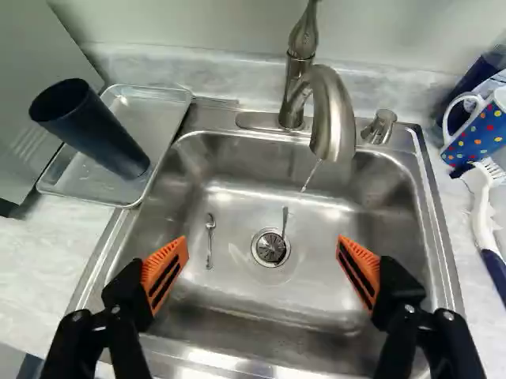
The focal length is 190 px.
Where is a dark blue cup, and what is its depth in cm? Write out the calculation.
Location: (100, 130)
Endpoints: (79, 151), (108, 109)
Size in the image = sqrt((108 - 79)**2 + (151 - 109)**2) = 51 px
Actual size ~ 8.1 cm
Distance from the camera = focal length * actual size / size in the image = 190 * 8.1 / 51 = 30.2 cm
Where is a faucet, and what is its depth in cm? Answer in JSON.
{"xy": [332, 118], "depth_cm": 20.1}
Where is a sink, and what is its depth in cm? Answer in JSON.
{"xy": [316, 293], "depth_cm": 49.1}
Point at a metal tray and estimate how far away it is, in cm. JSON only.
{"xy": [79, 170], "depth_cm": 40.4}
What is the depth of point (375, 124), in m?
0.403
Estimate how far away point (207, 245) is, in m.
0.546
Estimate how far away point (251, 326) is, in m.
0.416
